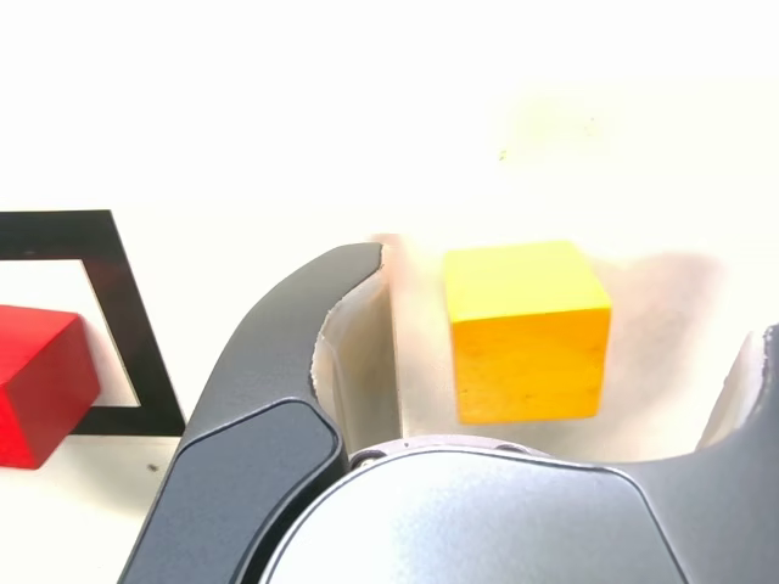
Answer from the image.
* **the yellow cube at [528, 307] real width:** 40 millimeters
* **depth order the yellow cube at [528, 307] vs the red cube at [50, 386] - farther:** the red cube
